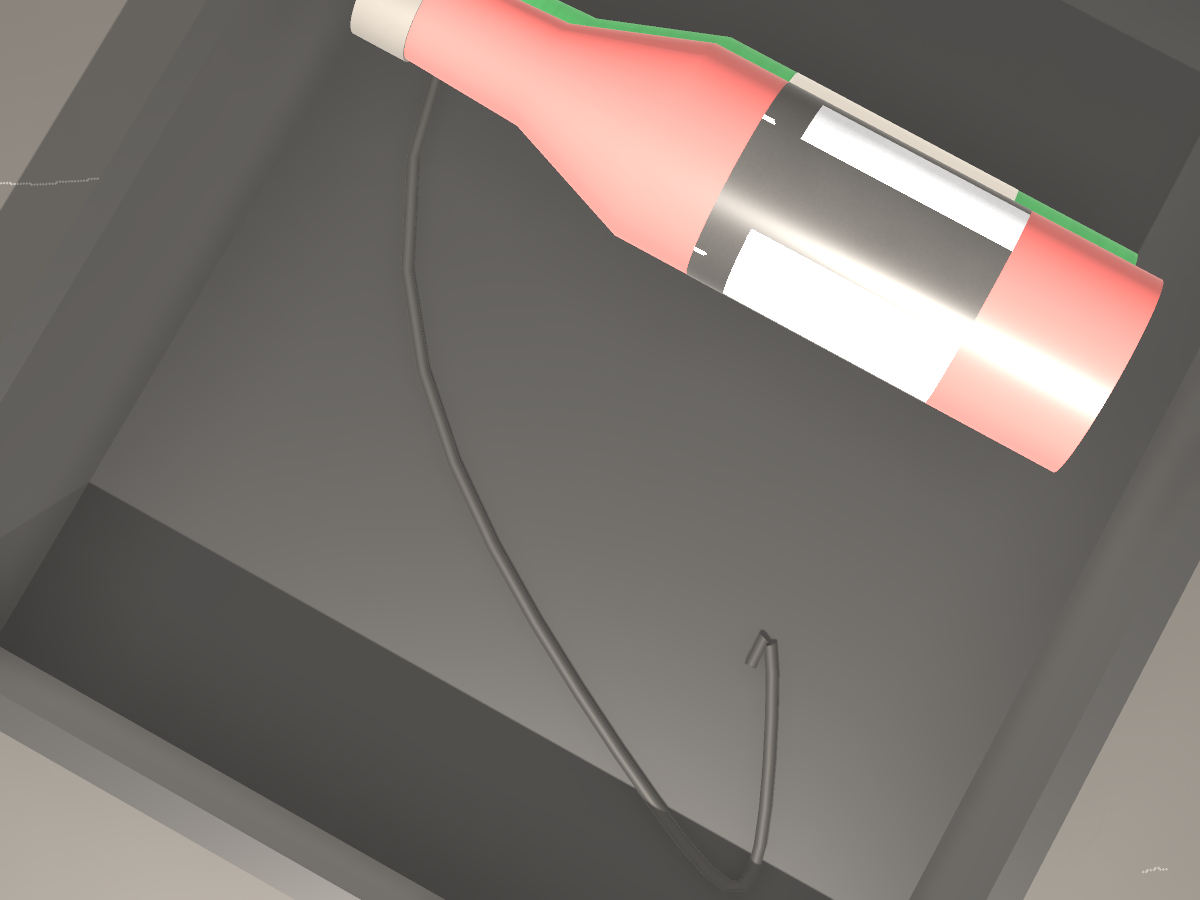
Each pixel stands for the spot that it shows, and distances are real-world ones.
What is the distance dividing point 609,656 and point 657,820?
52mm

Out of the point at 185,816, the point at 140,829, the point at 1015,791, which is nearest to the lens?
the point at 185,816

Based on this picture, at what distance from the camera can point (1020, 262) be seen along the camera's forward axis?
58.7 centimetres

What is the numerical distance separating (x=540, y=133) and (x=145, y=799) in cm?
20.8

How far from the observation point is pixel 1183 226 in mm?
707

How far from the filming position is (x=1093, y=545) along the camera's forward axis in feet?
2.27

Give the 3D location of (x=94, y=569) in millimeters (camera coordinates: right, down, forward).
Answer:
(-157, 37, 693)

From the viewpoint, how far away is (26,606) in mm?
692

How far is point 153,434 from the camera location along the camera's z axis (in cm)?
69.9

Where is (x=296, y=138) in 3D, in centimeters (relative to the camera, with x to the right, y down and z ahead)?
(-9.7, -9.9, 71.2)

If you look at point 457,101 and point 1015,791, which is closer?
point 1015,791

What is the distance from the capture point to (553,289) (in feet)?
2.31

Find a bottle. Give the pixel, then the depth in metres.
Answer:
(803,214), 0.590 metres

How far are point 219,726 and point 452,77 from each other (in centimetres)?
21.4

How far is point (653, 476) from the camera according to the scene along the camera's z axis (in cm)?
69.7

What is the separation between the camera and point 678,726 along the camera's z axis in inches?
27.01

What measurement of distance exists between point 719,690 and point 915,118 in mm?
192

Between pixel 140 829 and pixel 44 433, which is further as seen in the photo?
pixel 140 829
